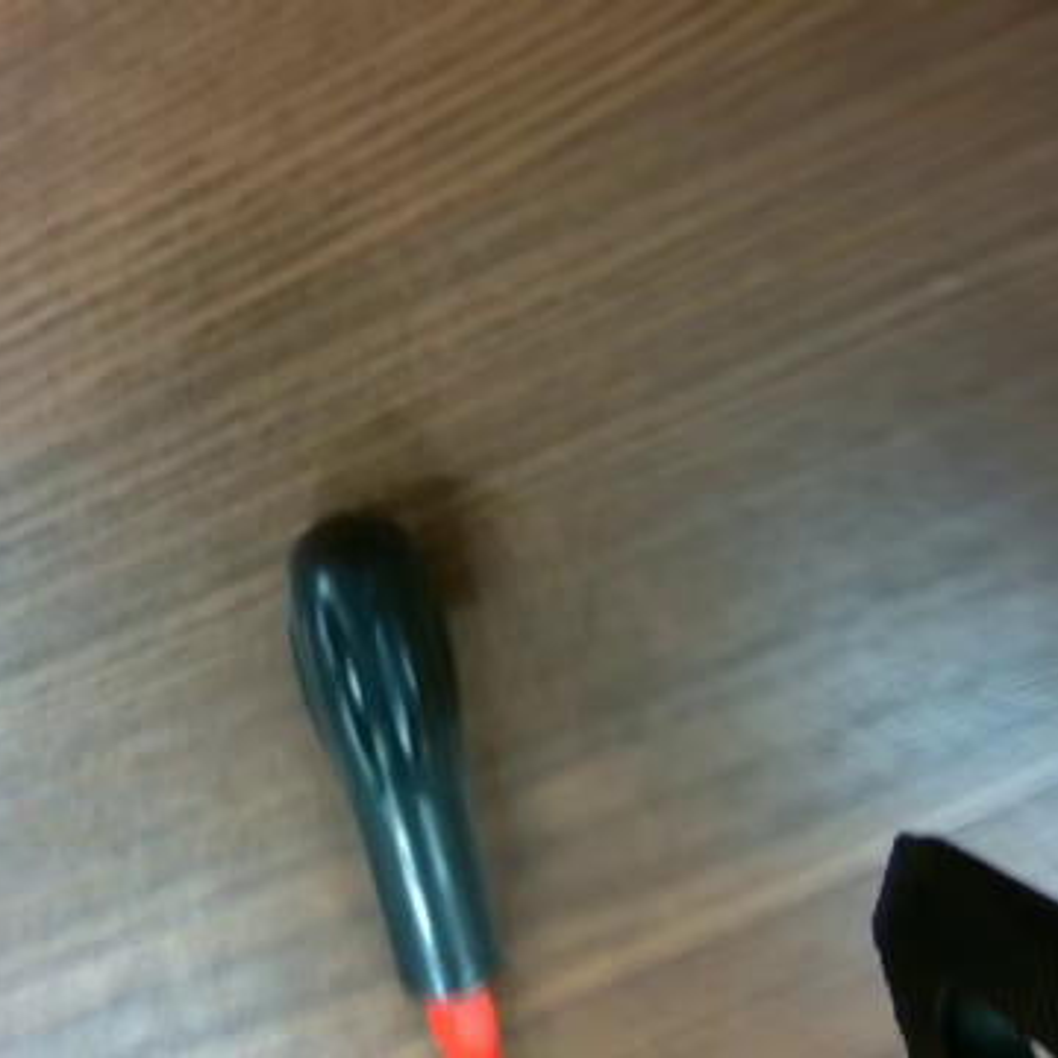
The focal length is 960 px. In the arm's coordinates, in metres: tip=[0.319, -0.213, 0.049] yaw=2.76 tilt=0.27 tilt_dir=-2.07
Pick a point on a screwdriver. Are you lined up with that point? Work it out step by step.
Screwdriver: at (374, 659)
Going straight down, the gripper lands at: (404, 718)
Error right in the image ~ -0.005 m
Error up in the image ~ 0.009 m
Image right, in the arm's axes = (cos(yaw), sin(yaw)) = (cos(2.76), sin(2.76)) = (-0.928, 0.372)
Image up, in the arm's axes = (-sin(yaw), cos(yaw)) = (-0.372, -0.928)
Move = error right * image right + error up * image up = -0.005 * (-0.928, 0.372) + 0.009 * (-0.372, -0.928) = (0.001, -0.010) m
Goal = tip + move = (0.319, -0.213) + (0.001, -0.010) = (0.320, -0.223) m
Length of the move = sqrt(0.001**2 + (-0.010)**2) = 0.010 m
Lined up (within 0.02 m)? 0.010 < 0.02, so yes
